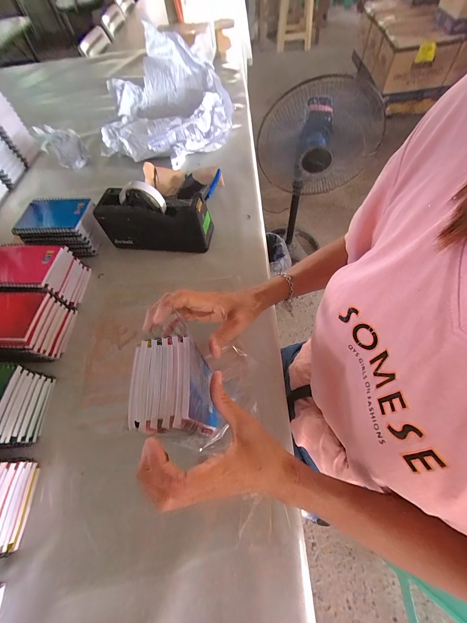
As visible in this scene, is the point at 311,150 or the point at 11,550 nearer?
the point at 11,550

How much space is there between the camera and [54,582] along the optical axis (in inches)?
10.76

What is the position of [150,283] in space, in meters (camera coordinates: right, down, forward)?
(-0.158, -0.053, 0.473)

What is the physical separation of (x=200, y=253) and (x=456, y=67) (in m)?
2.16

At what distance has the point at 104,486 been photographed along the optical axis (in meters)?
0.32

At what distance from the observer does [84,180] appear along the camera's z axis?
656mm

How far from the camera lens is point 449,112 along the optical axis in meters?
0.19

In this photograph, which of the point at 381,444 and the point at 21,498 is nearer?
the point at 381,444

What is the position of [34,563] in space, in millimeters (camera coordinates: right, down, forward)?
(-224, 285, 282)

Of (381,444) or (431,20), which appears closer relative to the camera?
(381,444)

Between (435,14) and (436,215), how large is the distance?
2.13m

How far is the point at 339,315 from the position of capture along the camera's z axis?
0.26 m

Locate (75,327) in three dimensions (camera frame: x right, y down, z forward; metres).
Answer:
(-0.275, 0.028, 0.435)

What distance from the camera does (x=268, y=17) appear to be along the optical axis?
1862 mm

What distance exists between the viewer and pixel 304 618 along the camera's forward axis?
0.785 feet

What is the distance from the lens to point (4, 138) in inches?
24.73

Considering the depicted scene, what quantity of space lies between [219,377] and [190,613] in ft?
0.78

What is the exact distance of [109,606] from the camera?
258mm

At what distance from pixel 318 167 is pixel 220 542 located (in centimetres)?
95.0

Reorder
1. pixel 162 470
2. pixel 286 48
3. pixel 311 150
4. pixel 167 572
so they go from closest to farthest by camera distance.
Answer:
pixel 162 470, pixel 167 572, pixel 311 150, pixel 286 48

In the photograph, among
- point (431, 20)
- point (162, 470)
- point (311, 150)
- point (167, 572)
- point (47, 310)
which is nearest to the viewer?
point (162, 470)

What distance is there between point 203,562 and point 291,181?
1120 millimetres

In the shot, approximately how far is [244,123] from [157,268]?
1.679 feet
